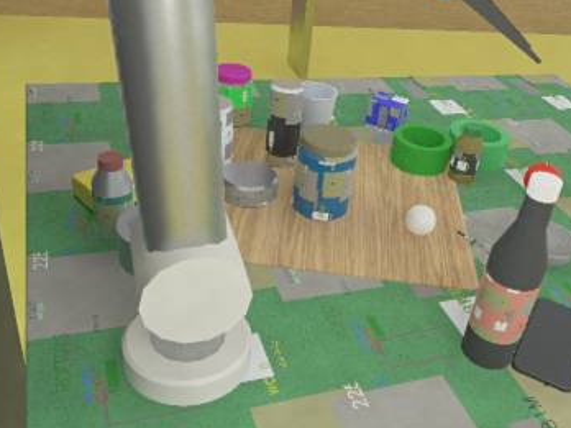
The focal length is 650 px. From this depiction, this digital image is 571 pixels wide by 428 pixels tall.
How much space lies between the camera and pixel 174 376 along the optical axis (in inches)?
24.74

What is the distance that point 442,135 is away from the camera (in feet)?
3.590

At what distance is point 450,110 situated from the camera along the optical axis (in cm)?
131.4

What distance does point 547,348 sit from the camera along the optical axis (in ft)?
2.409

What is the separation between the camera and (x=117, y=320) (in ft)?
2.413

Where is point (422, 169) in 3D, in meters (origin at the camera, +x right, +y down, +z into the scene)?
(0.228, -0.073, 1.060)

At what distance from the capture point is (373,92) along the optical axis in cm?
135.3

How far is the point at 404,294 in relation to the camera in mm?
810

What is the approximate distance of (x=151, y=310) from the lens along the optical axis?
575 mm

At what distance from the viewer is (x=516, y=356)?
2.361 ft
